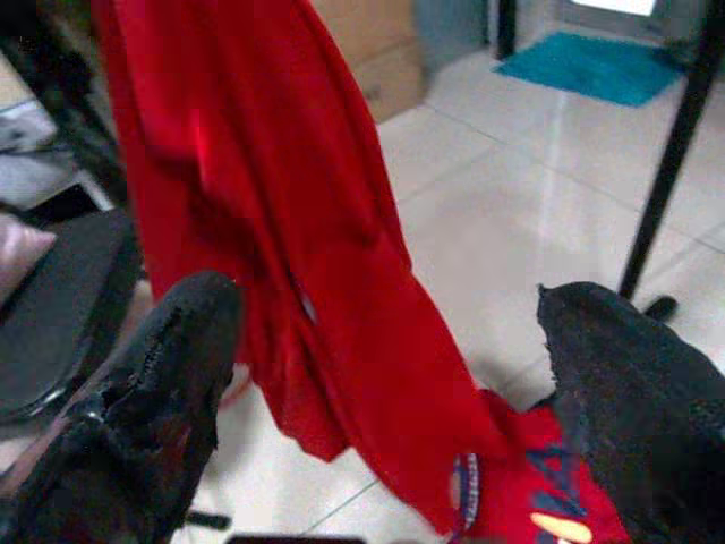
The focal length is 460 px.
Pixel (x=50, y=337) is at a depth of 0.584m.
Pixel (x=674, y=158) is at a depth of 0.488m.
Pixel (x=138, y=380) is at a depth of 0.063m.
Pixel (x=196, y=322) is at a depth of 0.076m.
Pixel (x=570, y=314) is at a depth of 0.088m.
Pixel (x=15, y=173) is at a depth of 1.079m.
